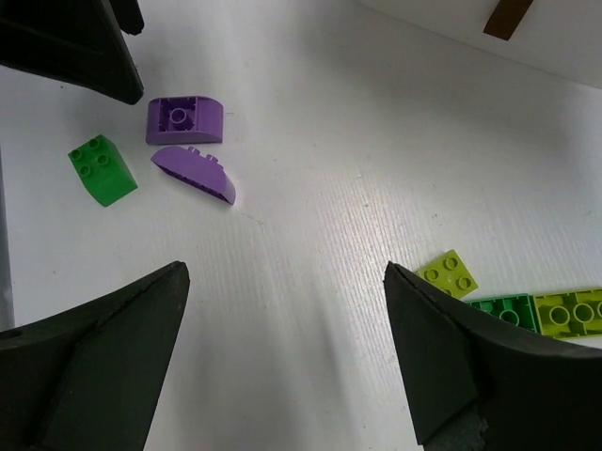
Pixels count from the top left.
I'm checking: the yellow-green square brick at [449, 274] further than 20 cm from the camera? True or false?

true

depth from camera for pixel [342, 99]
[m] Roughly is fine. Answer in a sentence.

From where the picture was taken, pixel [342, 99] is about 0.31 m away.

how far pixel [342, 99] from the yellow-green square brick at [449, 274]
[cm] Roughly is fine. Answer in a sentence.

The distance of pixel [342, 99] from the yellow-green square brick at [449, 274] is about 17 cm.

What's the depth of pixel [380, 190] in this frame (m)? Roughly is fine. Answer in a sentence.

The distance between the lens and pixel [380, 190] is 0.29 m.

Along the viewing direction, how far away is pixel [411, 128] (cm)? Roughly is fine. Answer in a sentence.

Pixel [411, 128] has a depth from the camera of 30 cm.

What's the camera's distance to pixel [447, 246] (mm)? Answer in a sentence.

The camera sees pixel [447, 246] at a depth of 280 mm.

